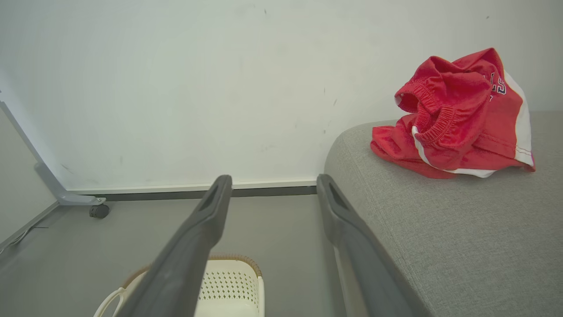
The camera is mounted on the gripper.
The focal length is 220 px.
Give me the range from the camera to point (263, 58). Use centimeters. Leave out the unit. 58.6
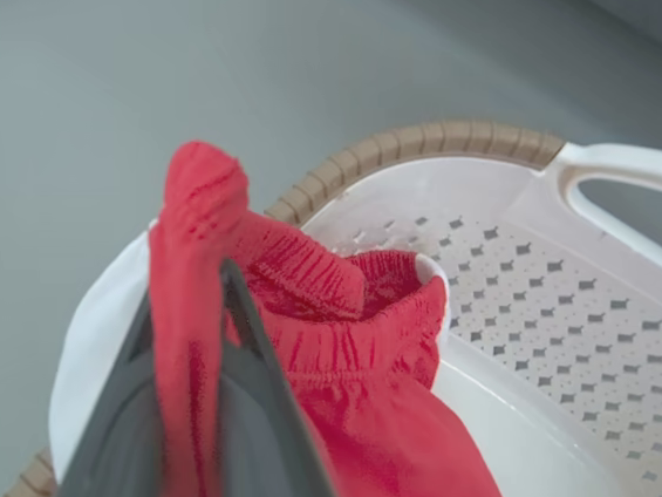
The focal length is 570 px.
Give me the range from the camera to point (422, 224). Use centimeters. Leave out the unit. 24.4
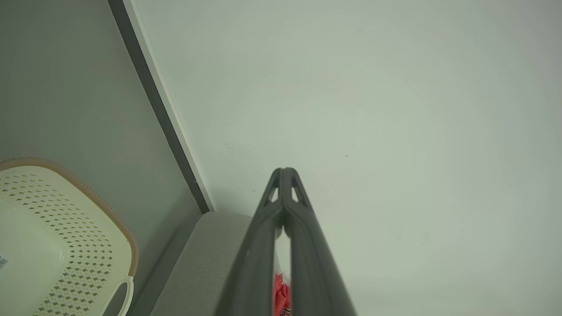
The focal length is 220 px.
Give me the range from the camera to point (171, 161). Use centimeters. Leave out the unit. 75.5
